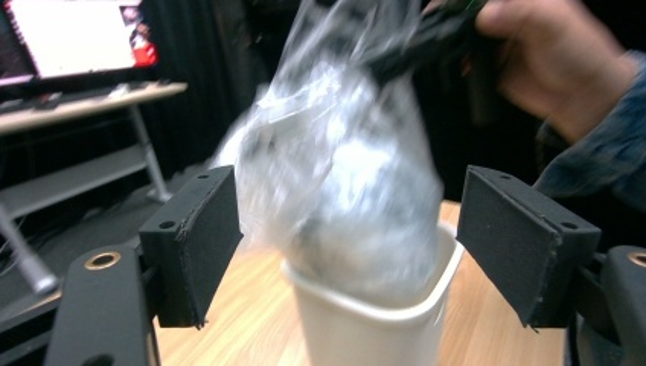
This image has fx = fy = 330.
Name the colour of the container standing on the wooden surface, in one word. White
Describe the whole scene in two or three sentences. A crumpled clear plastic bag sits in the mouth of a white container on a light wooden surface, between the open black jaws of a gripper. A person's hand and a blue sleeve are visible at the upper right, near a dark object by the bag. In the background there is a desk with a lit screen in front of dark curtains.
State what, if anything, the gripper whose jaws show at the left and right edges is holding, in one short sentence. The gripper's jaws are open and don't appear to be holding anything.
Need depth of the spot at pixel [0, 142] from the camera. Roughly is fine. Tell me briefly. Close to 5 ft.
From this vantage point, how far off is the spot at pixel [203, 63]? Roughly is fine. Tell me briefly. Approximately 8 ft.
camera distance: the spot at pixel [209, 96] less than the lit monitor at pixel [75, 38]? No.
